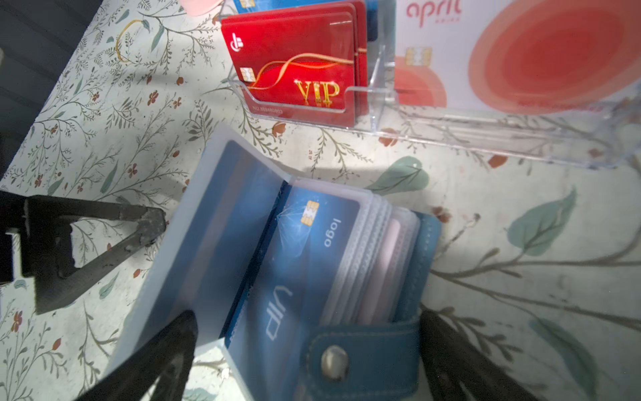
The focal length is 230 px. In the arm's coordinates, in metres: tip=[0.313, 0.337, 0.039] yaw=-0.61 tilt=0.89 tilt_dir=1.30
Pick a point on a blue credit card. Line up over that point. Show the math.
Blue credit card: at (281, 305)
Where the gripper would land: (306, 324)
Error right in the image ≈ -0.010 m
Error up in the image ≈ 0.006 m
Image right, in the arm's axes = (cos(yaw), sin(yaw)) = (cos(-0.61), sin(-0.61)) = (0.820, -0.573)
Image up, in the arm's axes = (-sin(yaw), cos(yaw)) = (0.573, 0.820)
Move = error right × image right + error up × image up = -0.010 × (0.820, -0.573) + 0.006 × (0.573, 0.820) = (-0.005, 0.011) m
Goal = tip + move = (0.313, 0.337) + (-0.005, 0.011) = (0.308, 0.348) m
Length of the move = √((-0.005)² + 0.011²) = 0.012 m
Lined up before moving (within 0.02 m)? 0.012 < 0.02, so yes
